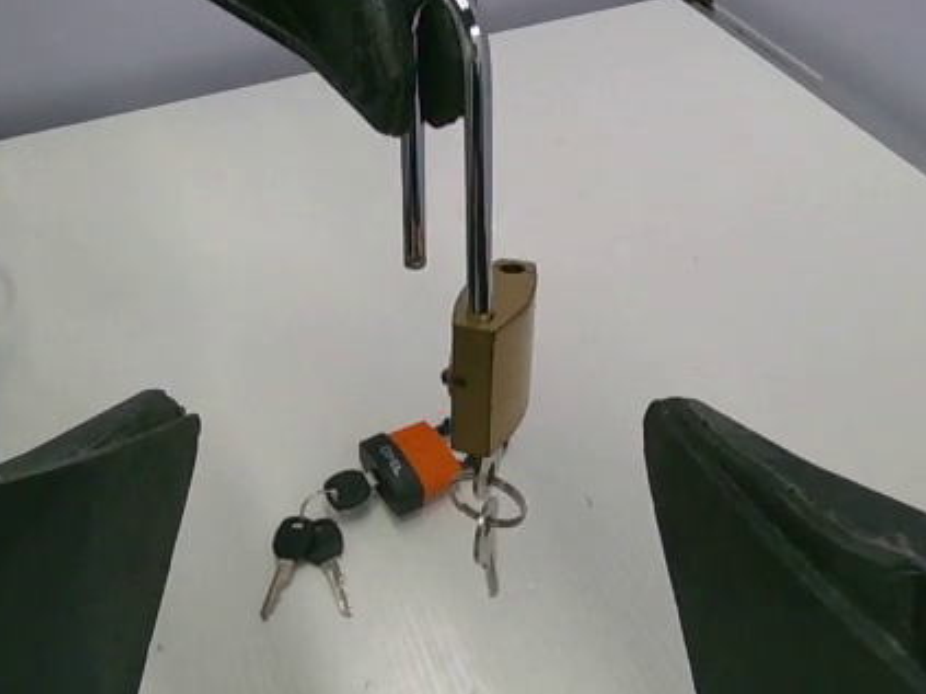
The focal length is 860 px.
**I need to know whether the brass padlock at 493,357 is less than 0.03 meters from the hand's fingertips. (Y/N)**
Y.

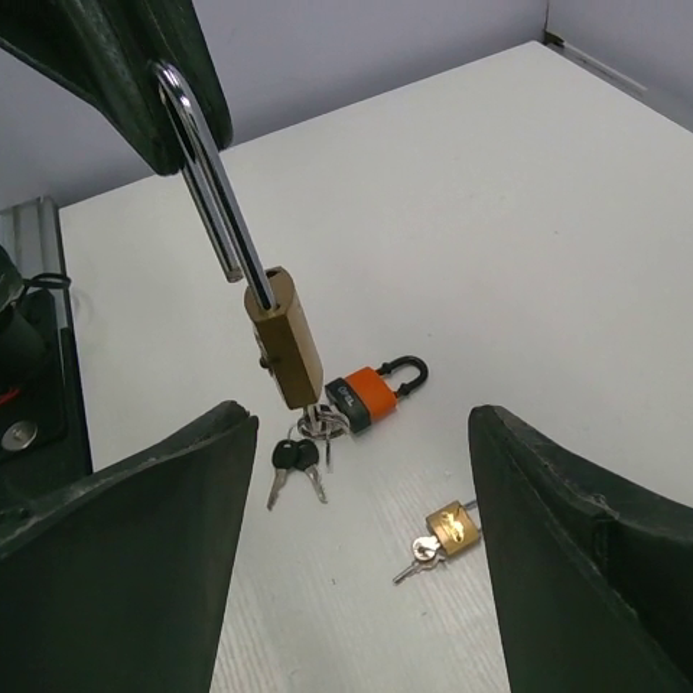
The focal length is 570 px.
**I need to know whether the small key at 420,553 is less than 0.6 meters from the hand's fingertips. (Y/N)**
Y.

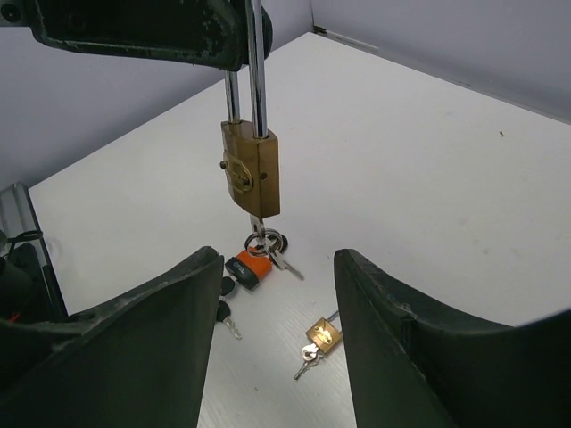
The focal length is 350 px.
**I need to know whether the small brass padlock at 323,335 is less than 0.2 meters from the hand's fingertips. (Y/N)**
N.

